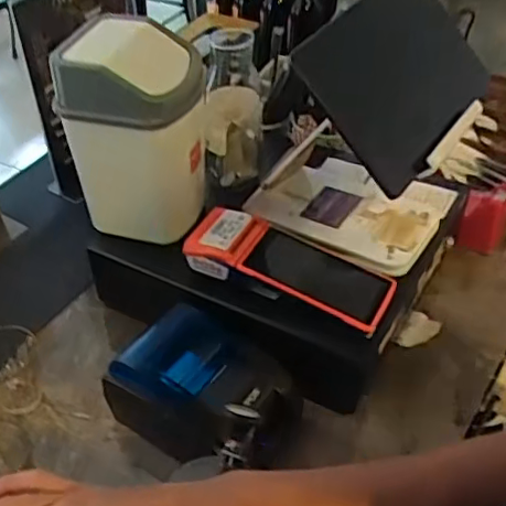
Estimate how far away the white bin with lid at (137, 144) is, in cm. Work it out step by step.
Endpoints: (130, 15), (130, 240)
Physical span ≈ 25.0 cm
Apparent span = 240 − 15 = 225 px
Focal length ≈ 630 px
Distance from the camera = focal length × physical span / apparent span = 630 × 25.0 / 225 = 70.0 cm
